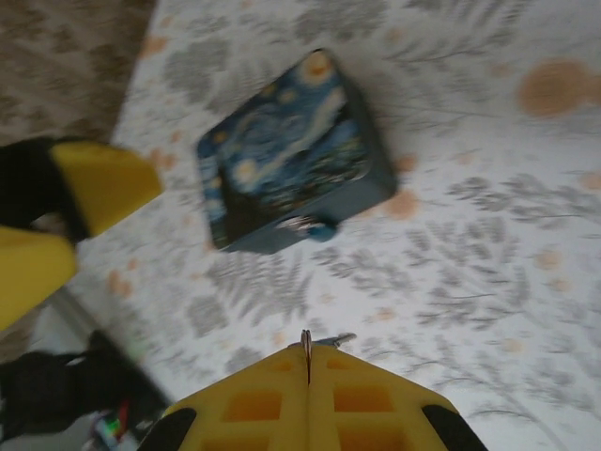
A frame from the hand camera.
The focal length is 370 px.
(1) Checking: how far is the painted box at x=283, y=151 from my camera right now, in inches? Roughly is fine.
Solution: 12 in.
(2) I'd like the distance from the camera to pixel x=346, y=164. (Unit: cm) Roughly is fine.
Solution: It's 28 cm away.
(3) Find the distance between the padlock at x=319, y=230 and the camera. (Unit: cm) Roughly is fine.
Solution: Looks like 34 cm.
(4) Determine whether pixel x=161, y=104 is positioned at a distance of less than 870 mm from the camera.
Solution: yes
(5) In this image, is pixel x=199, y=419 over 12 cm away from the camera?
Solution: no
